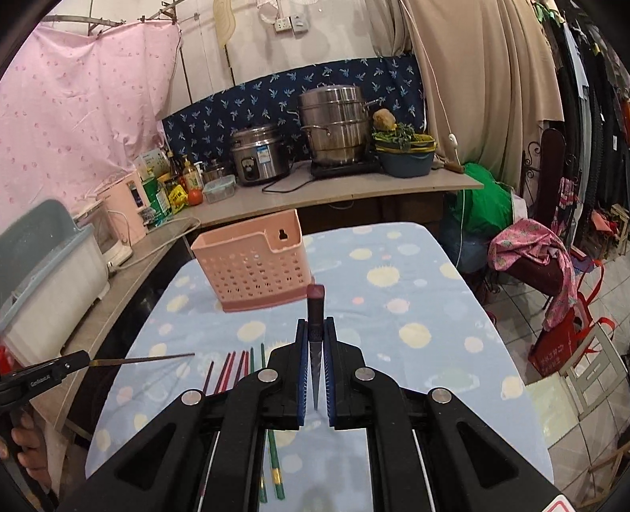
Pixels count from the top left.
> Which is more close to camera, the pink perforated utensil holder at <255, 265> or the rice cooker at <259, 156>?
The pink perforated utensil holder.
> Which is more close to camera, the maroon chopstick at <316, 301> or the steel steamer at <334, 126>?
The maroon chopstick.
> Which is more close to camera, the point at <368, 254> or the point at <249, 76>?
The point at <368, 254>.
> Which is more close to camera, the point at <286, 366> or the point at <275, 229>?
The point at <286, 366>.
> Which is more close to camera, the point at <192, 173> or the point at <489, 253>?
The point at <489, 253>.
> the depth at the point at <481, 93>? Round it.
About 0.83 m.
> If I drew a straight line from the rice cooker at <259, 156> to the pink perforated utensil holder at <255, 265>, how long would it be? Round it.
About 0.74 m.
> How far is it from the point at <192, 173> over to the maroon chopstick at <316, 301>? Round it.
About 1.27 m.
